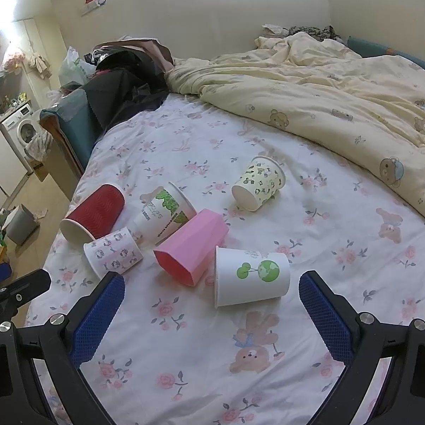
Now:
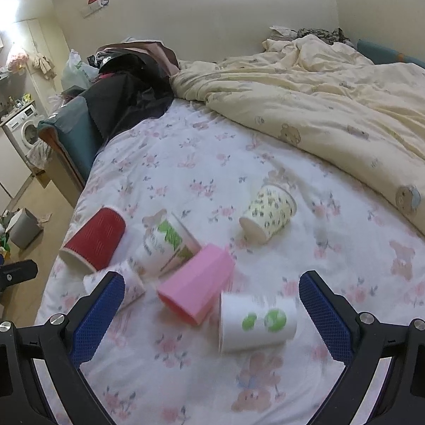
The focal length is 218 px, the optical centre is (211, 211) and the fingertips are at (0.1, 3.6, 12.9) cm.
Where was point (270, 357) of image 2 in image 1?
[266, 316]
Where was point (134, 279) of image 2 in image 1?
[133, 244]
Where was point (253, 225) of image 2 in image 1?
[244, 191]
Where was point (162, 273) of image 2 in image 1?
[159, 240]
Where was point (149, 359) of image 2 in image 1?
[146, 323]
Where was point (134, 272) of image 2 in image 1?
[132, 239]
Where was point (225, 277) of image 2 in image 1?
[219, 238]
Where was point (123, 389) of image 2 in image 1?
[118, 355]
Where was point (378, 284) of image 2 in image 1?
[367, 247]
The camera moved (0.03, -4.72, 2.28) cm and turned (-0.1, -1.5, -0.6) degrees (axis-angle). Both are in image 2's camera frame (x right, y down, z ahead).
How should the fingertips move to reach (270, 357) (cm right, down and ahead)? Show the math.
In image 1: (266, 316)
Lens distortion: too large to triangulate
Depth ~ 20.5 cm
Right of the camera ~ 6.9 cm
Down from the camera ~ 17.0 cm
From the fingertips = (right, down, depth) - fingertips = (6.9, 17.0, 20.5) - (0.1, 3.6, 12.9) = (6.8, 13.4, 7.6) cm
If I closed now, would that point be between the fingertips? no
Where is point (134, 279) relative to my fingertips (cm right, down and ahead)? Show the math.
In image 1: (133, 244)
Lens distortion: too large to triangulate
Depth ~ 26.4 cm
Right of the camera ~ -10.0 cm
Down from the camera ~ 8.8 cm
From the fingertips = (right, down, depth) - fingertips = (-10.0, 8.8, 26.4) - (0.1, 3.6, 12.9) = (-10.1, 5.2, 13.5) cm
If I closed now, would that point be between the fingertips? no
